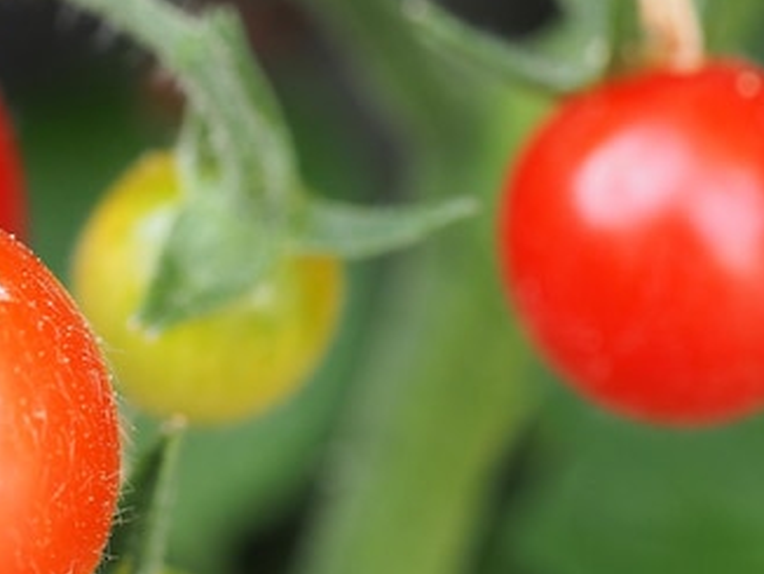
I want to know how far the surface at (741, 85) is from the camera. Answer in inches. Just the number.
8.2

what depth is the yellow-green tomato at (214, 340) at
Answer in inches. Just the number.
8.1

What's the distance to the surface at (303, 322) from the camera position (inches)? Just the number.
8.3

How far away does the surface at (134, 207) sit from the point where this was shot (inches)? Just the number.
8.2

4 inches — is the surface at (97, 441) closer than that to the camera? Yes or no?
No

